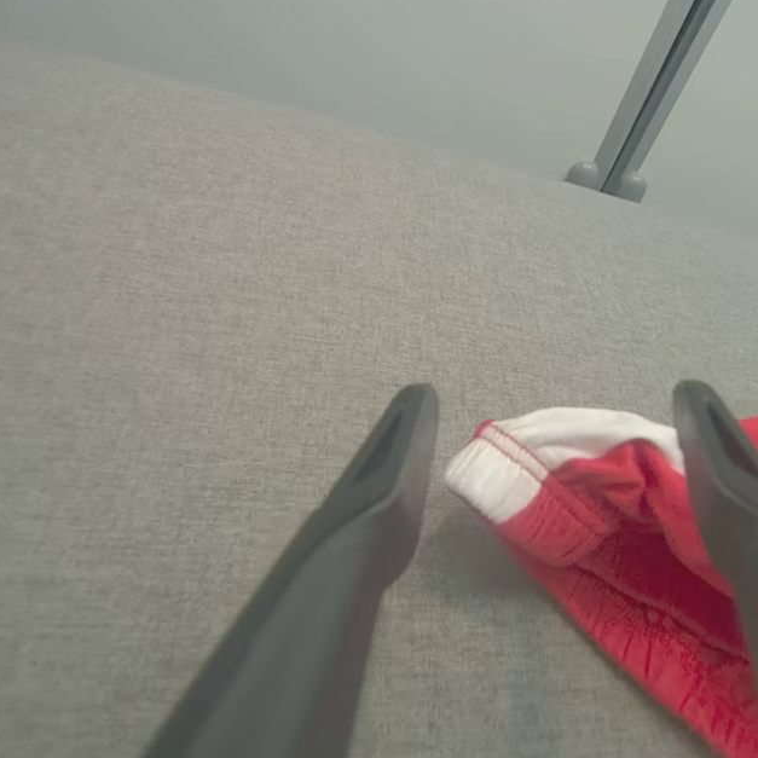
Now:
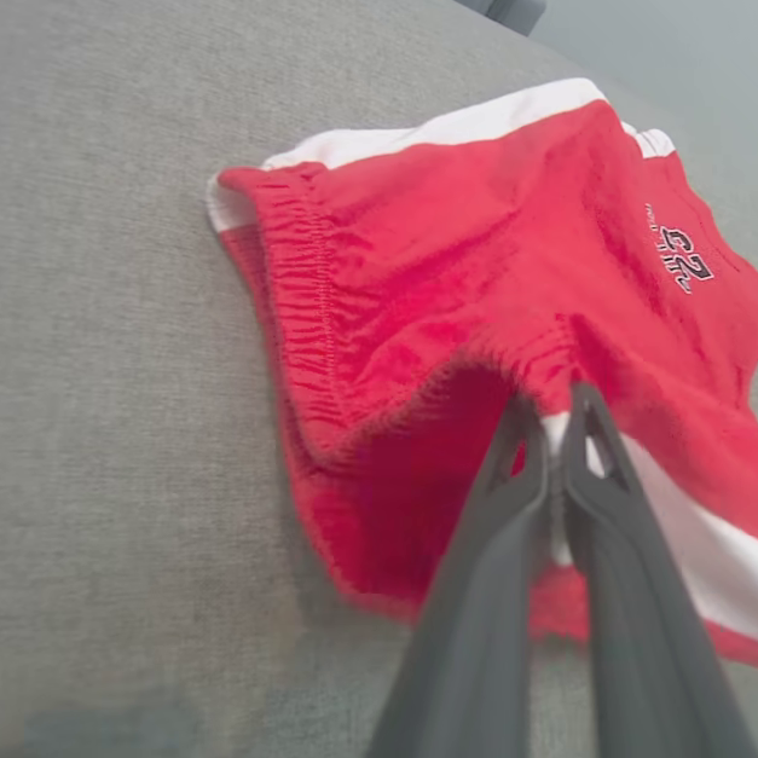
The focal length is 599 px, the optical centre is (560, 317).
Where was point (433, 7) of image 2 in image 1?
[568, 187]
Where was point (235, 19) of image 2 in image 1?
[425, 212]
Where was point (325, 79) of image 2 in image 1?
[497, 247]
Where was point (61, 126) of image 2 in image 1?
[312, 297]
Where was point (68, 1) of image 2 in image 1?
[308, 211]
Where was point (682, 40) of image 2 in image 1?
out of view
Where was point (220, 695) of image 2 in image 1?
out of view
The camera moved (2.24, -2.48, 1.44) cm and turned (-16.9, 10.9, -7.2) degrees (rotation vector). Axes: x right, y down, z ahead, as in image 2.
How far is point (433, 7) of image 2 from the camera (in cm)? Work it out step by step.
Same point in image 1: (568, 187)
Lens distortion: small
With the camera's turn undone = (568, 187) rotated by (16.9, -10.9, 7.2) degrees = (477, -26)
Disparity in x = 477 - 433 = 44 px
Pixels from centre = 477 - 560 = -83 px
Depth = (focal length * move right - pixels from centre * move ahead) / disparity = (599 * 2.24 - (-83) * 1.44) / 44 = (1341.76 - (-119.52)) / 44 = 1461.28 / 44 = 33.2 cm
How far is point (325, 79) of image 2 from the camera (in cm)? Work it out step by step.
Same point in image 1: (497, 247)
Lens distortion: small
With the camera's turn undone = (497, 247) rotated by (16.9, -10.9, 7.2) degrees = (389, 32)
Disparity in x = 389 - 325 = 64 px
Pixels from centre = 389 - 560 = -171 px
Depth = (focal length * move right - pixels from centre * move ahead) / disparity = (599 * 2.24 - (-171) * 1.44) / 64 = (1341.76 - (-246.24)) / 64 = 1588 / 64 = 24.8 cm
